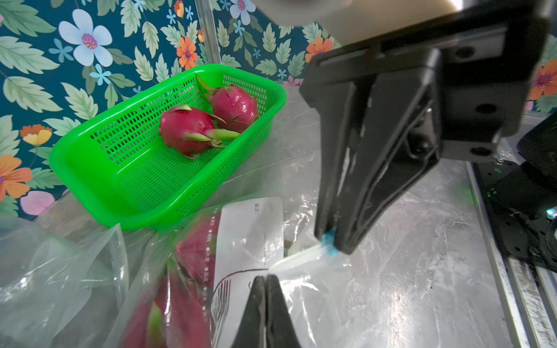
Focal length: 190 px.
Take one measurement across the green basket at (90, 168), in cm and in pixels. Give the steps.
True size ≈ 37.5 cm
Edge pixels: (79, 201), (282, 87)
Size in the image = sqrt((282 - 79)^2 + (201 - 87)^2) = 233 px
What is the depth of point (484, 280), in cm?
26.9
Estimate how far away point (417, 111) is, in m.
0.083
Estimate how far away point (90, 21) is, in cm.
37.1
